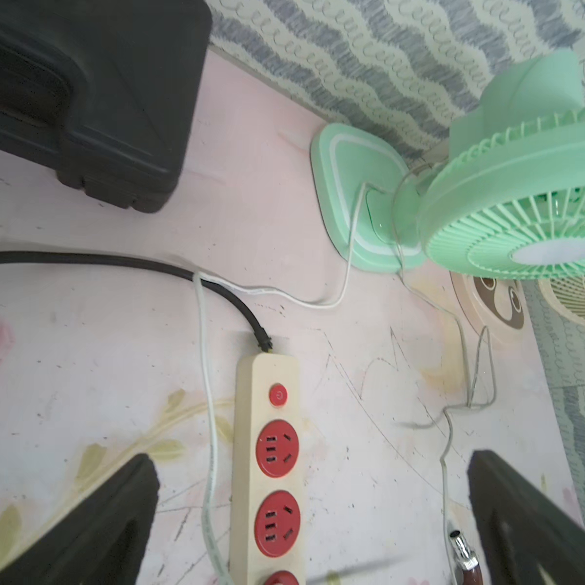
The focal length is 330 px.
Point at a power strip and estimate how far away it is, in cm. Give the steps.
Pixel: (266, 543)
Opposite edges: (233, 468), (302, 468)
Apparent size = 302 - 233 = 69 px
Actual size ≈ 5.1 cm
Depth = focal length × actual size / apparent size = 330 × 5.1 / 69 = 24.4 cm
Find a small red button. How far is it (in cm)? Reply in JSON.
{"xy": [279, 393], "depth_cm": 26.1}
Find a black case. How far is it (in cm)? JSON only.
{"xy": [68, 82], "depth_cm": 20.9}
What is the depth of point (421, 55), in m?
0.40
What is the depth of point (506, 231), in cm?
26.9
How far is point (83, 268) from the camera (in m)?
0.23
